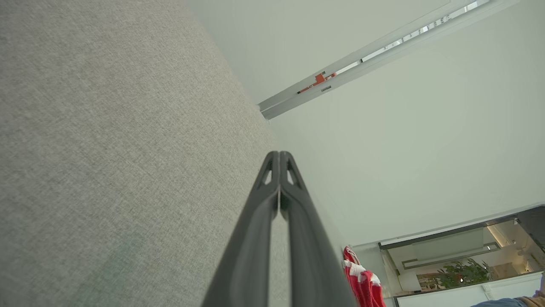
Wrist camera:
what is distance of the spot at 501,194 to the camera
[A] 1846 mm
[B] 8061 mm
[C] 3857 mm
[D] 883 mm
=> D
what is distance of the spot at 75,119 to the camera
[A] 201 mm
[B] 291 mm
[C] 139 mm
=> C
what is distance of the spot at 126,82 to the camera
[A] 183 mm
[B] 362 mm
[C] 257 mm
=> A
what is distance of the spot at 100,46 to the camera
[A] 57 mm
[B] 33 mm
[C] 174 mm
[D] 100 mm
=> C
